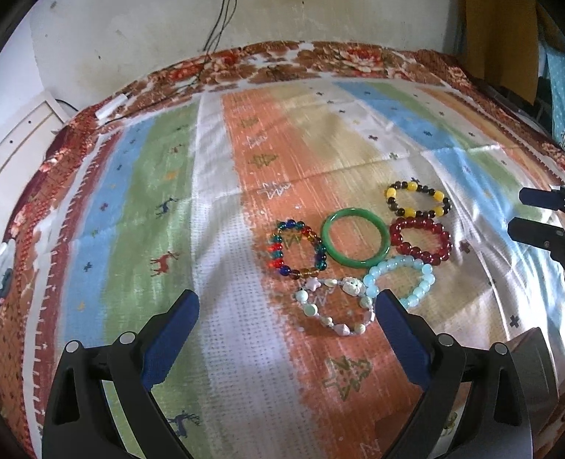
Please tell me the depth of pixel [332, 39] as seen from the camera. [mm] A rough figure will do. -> 695
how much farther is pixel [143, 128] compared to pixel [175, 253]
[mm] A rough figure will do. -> 228
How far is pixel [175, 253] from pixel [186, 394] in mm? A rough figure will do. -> 143
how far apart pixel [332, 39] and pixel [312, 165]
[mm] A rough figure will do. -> 845
